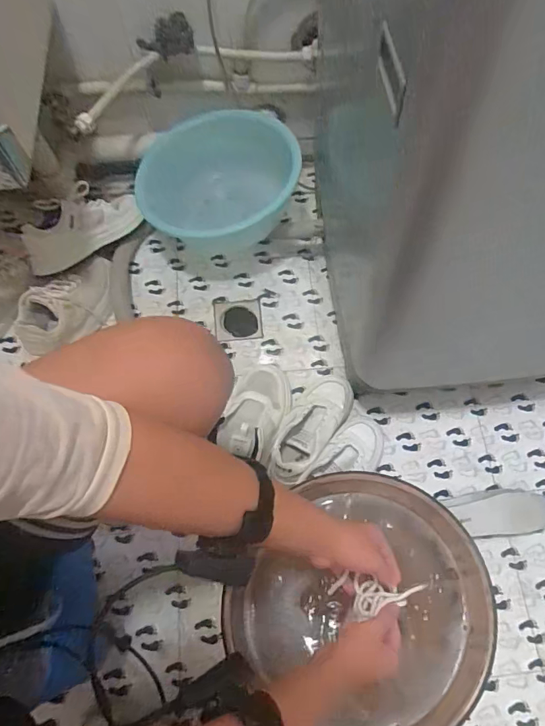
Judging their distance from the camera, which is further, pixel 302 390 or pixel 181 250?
pixel 181 250

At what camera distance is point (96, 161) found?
1.115 m

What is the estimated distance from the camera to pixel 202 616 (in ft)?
2.339

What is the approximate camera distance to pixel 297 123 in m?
1.147

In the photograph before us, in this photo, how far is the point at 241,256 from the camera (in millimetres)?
1080

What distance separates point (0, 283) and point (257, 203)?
55.7 centimetres

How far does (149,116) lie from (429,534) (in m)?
1.023

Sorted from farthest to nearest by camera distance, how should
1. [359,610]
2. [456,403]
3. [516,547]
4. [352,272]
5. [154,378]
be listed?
[352,272] > [456,403] > [516,547] > [359,610] > [154,378]

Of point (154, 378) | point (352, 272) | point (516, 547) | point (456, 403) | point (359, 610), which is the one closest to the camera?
point (154, 378)

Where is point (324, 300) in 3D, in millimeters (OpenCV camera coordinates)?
(123, -130, 1011)

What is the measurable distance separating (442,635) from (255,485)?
35.0cm

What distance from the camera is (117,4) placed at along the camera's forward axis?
941 mm

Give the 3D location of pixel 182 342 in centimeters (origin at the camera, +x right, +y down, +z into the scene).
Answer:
(-6.9, -1.2, 36.7)

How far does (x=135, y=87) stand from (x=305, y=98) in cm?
35.8

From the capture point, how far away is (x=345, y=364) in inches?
36.23

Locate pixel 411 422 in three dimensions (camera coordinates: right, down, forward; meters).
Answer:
(0.285, 0.125, 0.863)

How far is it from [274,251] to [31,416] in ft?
2.818

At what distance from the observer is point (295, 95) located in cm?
107.2

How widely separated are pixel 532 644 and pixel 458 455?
34.7 cm

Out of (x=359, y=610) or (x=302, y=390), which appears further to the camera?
(x=302, y=390)

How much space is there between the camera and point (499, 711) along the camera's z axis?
0.604 meters

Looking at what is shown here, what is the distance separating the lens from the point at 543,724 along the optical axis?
23.18 inches

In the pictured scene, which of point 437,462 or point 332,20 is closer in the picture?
point 437,462
